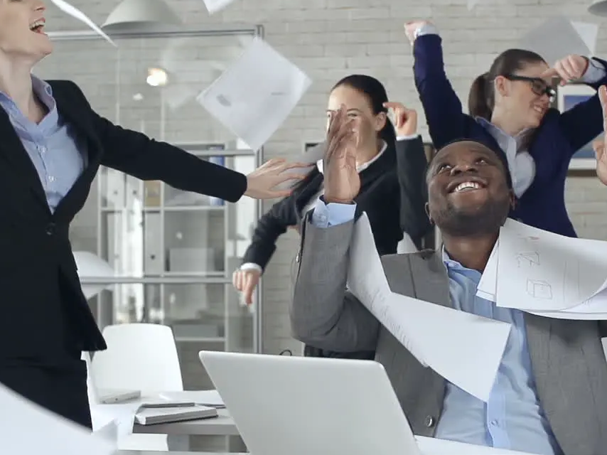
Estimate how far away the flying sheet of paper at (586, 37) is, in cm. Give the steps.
Edge pixels: (586, 22), (586, 56)
True size ≈ 10.4 cm
Size in pixels = 56 - 22 = 34 px
Focal length ≈ 980 px
Depth = focal length * true size / size in pixels = 980 * 10.4 / 34 = 299.8 cm
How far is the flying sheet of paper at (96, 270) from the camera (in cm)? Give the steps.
Edge pixels: (76, 251), (89, 299)
True size ≈ 24.6 cm
Size in pixels = sqrt((89 - 76)^2 + (299 - 251)^2) = 50 px
Depth = focal length * true size / size in pixels = 980 * 24.6 / 50 = 482.2 cm
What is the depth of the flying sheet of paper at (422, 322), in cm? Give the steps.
Edge pixels: (349, 255), (498, 369)
True size ≈ 33.5 cm
Size in pixels = sqrt((498 - 349)^2 + (369 - 255)^2) = 188 px
Depth = focal length * true size / size in pixels = 980 * 33.5 / 188 = 174.6 cm
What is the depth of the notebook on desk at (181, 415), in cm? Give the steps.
Edge pixels: (135, 418), (217, 410)
True size ≈ 20.1 cm
Size in pixels = sqrt((217 - 135)^2 + (418 - 410)^2) = 82 px
Depth = focal length * true size / size in pixels = 980 * 20.1 / 82 = 240.2 cm
